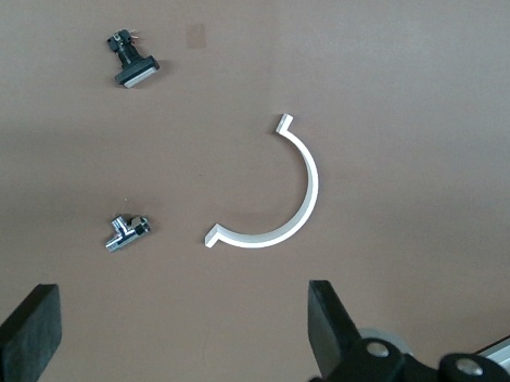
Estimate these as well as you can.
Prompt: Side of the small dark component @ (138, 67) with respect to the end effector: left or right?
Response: left

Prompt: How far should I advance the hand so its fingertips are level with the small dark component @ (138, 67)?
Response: about 333 mm

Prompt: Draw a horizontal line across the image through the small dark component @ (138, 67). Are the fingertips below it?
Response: yes

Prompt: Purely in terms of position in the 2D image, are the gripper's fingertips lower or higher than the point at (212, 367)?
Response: higher

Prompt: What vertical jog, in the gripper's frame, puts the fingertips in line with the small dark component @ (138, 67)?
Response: up 108 mm

